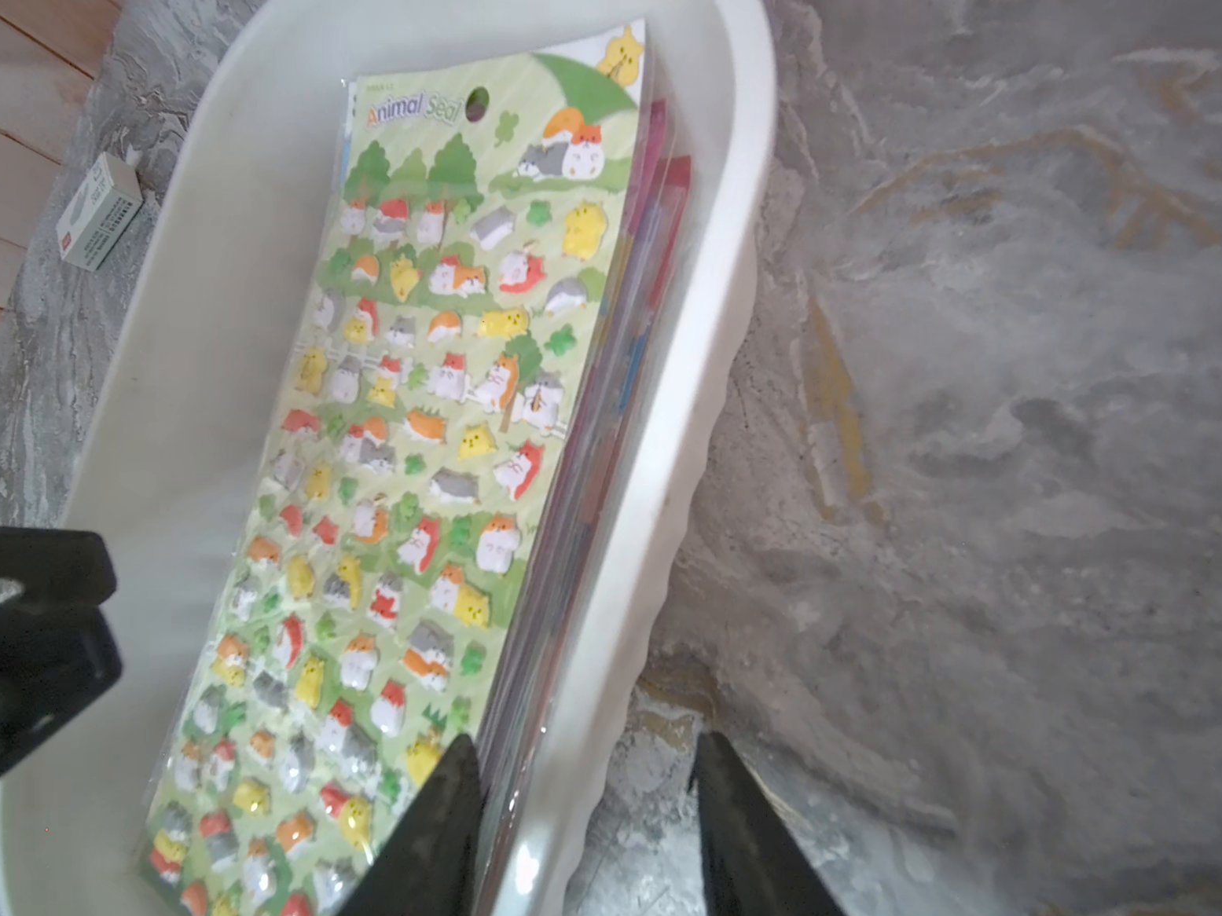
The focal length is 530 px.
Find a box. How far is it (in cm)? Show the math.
Pixel: (102, 207)
Opposite edges: (67, 260), (128, 166)
Size in the image = sqrt((128 - 67)**2 + (260 - 166)**2) = 112 px
True size ~ 6.5 cm
Distance from the camera = focal length * true size / size in the image = 530 * 6.5 / 112 = 30.8 cm
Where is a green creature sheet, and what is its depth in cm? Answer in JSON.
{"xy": [427, 401], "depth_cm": 13.2}
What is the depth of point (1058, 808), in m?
0.101
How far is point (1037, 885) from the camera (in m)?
0.101
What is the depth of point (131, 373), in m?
0.146
